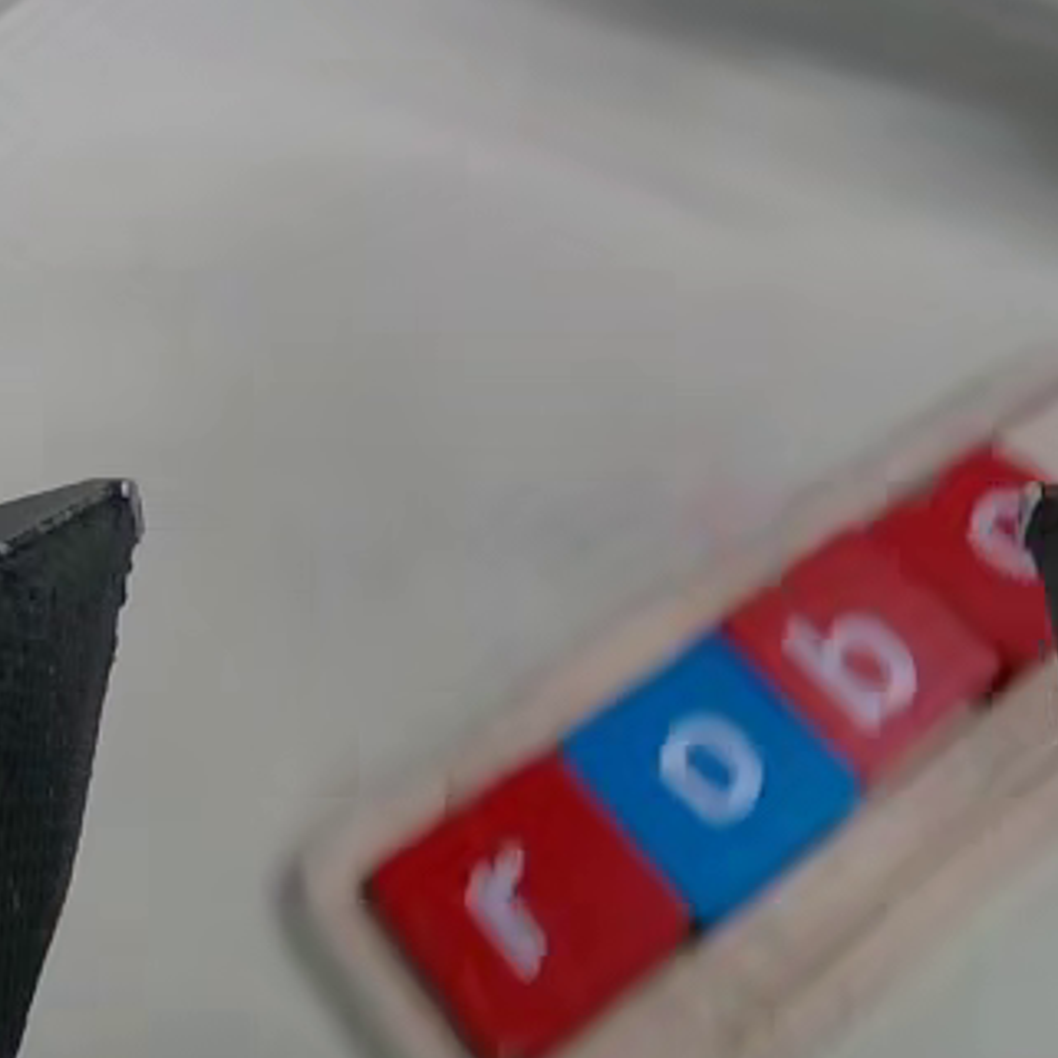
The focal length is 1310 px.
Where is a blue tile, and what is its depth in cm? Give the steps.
Pixel: (723, 789)
Opposite edges: (640, 686), (790, 865)
Span in pixels = √((790 - 640)² + (865 - 686)²) = 234 px
Real span ≈ 3.1 cm
Distance = focal length · real span / span in pixels = 1310 · 3.1 / 234 = 17.4 cm
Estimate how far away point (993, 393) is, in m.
0.223
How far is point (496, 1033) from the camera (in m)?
0.153
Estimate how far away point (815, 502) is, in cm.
20.8
